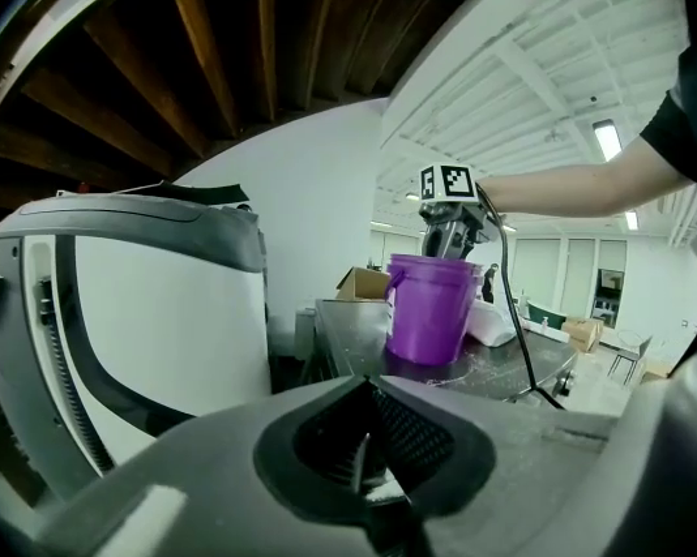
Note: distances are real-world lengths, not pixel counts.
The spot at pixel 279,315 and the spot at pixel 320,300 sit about 1.0 m from each other.
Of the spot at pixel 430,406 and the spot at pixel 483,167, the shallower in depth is the spot at pixel 430,406.
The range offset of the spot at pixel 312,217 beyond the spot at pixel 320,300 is 0.8 m.
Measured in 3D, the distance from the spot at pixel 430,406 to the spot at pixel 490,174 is 3.5 m.
